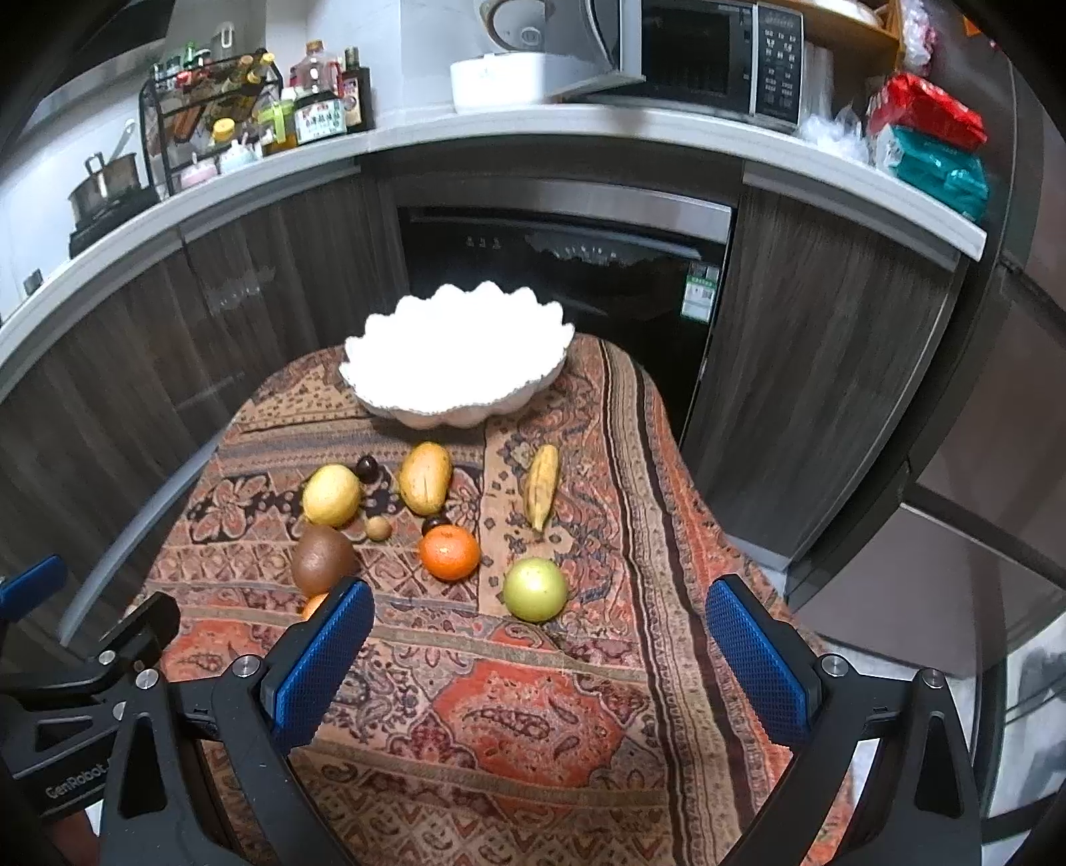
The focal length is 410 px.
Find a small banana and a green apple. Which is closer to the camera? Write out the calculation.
Small banana: pixel (541, 479), depth ~ 36.8 cm
Green apple: pixel (534, 584), depth ~ 28.5 cm
Comparison: 28.5 < 36.8
Closer to the camera: green apple
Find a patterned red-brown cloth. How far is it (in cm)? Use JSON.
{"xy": [475, 735], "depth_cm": 23.7}
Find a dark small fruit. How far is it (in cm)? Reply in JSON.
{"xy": [368, 467], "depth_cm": 39.6}
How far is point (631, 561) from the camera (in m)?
0.33
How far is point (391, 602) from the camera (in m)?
0.31
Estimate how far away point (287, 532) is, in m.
0.35
